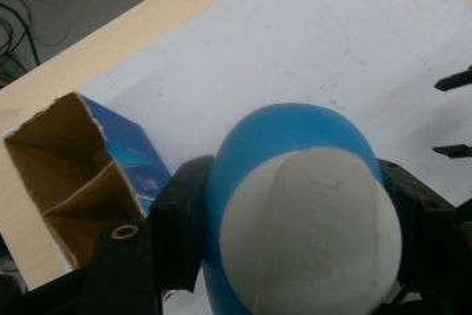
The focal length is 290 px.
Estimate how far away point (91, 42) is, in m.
0.506
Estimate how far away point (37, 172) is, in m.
0.333
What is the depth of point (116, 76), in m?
0.487
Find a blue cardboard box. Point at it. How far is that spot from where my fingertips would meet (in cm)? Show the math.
Where the fingertips would meet: pixel (284, 176), depth ≈ 11.4 cm
Blue cardboard box: pixel (96, 187), depth ≈ 33.4 cm
Forward = object depth − fingertip depth = 33.4 − 11.4 = 22.0 cm
Right of the fingertips ≈ -20.2 cm
Down from the fingertips ≈ 2.7 cm
Total distance = √(forward² + right² + down²) = √(22.0² + (-20.2)² + 2.7²) = 30.0 cm
